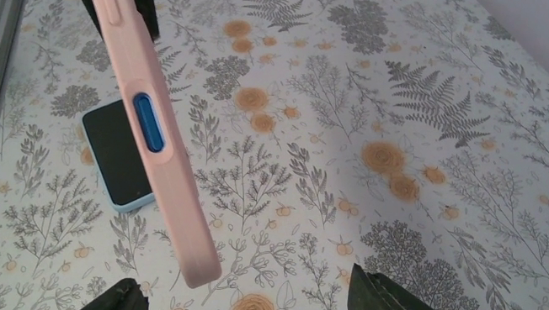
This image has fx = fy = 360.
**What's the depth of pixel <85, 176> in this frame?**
I'd say 0.385 m.

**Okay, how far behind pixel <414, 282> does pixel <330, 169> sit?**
It's 0.069 m farther away.

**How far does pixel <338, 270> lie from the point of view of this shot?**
0.335 m.

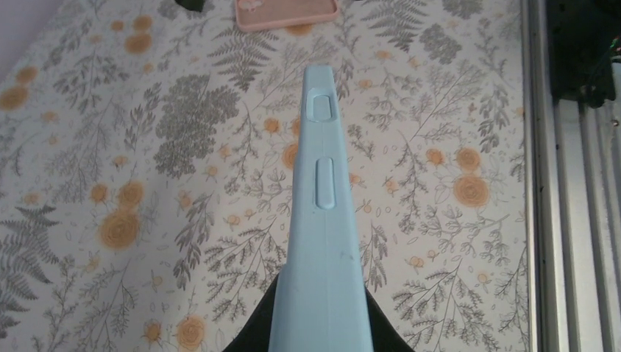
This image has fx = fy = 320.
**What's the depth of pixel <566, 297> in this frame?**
I'd say 0.317 m.

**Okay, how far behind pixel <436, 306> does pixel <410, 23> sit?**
It's 0.148 m farther away.

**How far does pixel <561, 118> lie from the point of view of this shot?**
0.395 m.

